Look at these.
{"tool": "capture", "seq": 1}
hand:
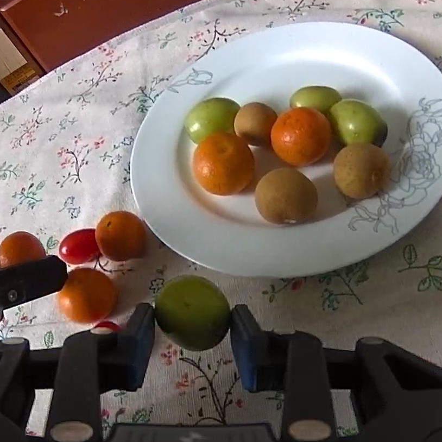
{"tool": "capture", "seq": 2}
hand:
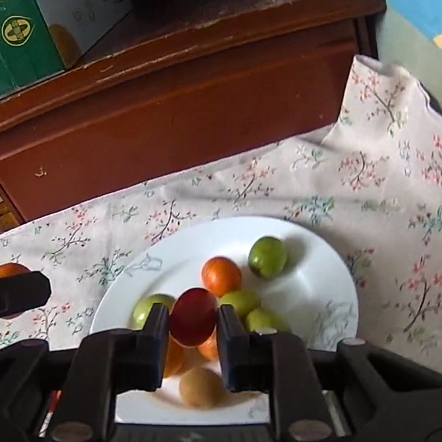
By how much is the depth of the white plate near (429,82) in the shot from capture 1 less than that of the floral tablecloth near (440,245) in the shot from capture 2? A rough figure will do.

8 centimetres

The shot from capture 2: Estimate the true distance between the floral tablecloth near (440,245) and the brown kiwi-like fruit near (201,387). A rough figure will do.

21 centimetres

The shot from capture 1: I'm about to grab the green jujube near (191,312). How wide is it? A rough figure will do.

3 centimetres

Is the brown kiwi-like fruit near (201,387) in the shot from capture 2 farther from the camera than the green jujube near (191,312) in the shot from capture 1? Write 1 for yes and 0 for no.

1

